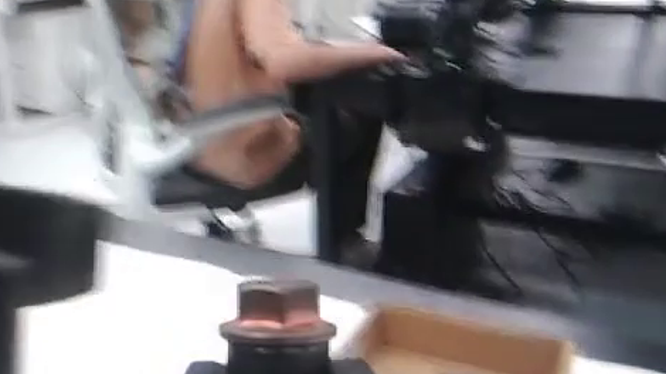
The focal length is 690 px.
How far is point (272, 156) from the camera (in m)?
1.646
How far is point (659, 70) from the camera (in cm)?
129.6
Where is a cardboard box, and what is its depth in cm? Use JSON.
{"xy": [411, 347], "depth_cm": 56.5}
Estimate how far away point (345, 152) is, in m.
1.578
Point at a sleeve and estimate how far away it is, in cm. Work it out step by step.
Pixel: (264, 12)
Endpoints: (238, 16), (287, 3)
Apparent span = √((287 − 238)² + (16 − 3)²) = 51 px
Real span ≈ 10.6 cm
Depth = focal length × real span / apparent span = 690 × 10.6 / 51 = 143.4 cm
